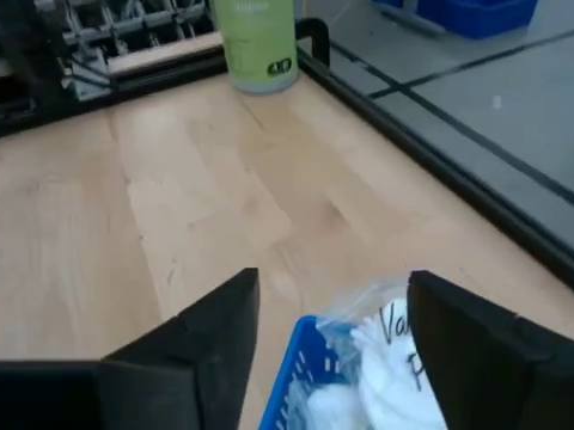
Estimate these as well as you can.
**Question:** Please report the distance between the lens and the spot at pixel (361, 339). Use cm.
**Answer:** approximately 19.9 cm

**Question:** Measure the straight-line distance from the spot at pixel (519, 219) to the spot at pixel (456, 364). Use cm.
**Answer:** approximately 30.7 cm

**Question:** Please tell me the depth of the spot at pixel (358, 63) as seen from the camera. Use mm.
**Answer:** approximately 2405 mm

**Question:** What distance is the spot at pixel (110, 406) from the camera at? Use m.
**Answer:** approximately 0.037 m

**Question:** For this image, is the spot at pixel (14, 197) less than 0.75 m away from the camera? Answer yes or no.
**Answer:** yes

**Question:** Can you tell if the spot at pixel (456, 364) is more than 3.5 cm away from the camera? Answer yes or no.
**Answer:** yes

